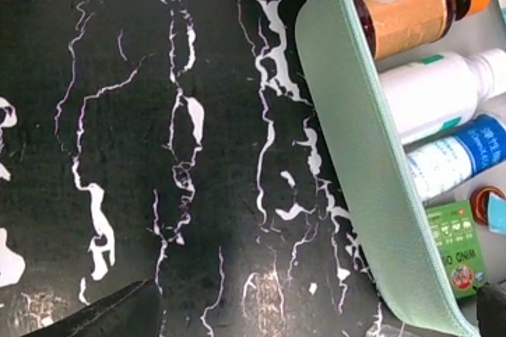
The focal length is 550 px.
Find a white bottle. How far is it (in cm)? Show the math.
Position in the image: (436, 92)
Edge pixels: (439, 53), (463, 123)
Size in pixels = √((463 − 439)² + (123 − 53)²) = 74 px
Real size ≈ 4.3 cm
Depth = focal length × real size / size in pixels = 550 × 4.3 / 74 = 32.0 cm
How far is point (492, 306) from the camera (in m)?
0.134
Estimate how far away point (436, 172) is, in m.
0.317
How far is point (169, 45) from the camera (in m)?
0.312
